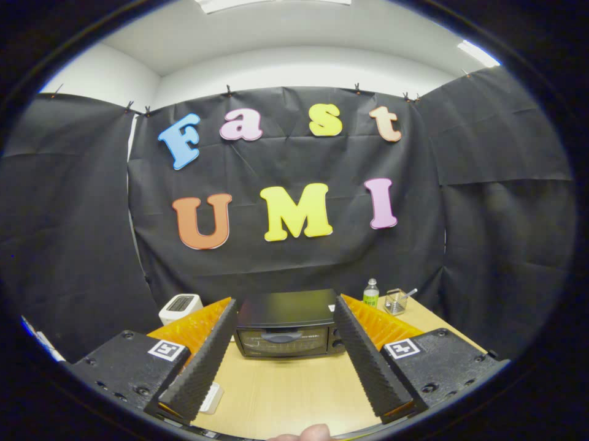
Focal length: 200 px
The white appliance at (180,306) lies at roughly 0.57 metres from the camera.
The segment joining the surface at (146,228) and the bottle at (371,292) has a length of 1.15 metres.
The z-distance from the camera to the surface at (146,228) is 0.85 metres.
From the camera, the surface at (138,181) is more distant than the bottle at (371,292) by 0.13 metres.
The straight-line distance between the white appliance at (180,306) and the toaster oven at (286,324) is 0.42 metres.
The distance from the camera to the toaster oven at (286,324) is 0.47 metres.
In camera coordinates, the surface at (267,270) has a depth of 0.94 metres.
